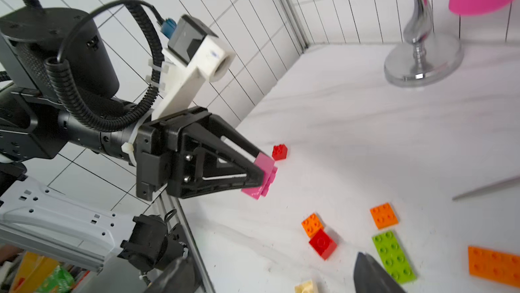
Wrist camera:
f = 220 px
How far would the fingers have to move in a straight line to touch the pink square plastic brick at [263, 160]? Approximately 5 in.
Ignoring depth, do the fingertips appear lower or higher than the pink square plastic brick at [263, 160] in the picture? Lower.
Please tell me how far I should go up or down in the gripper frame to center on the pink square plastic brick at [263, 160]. 1 in down.
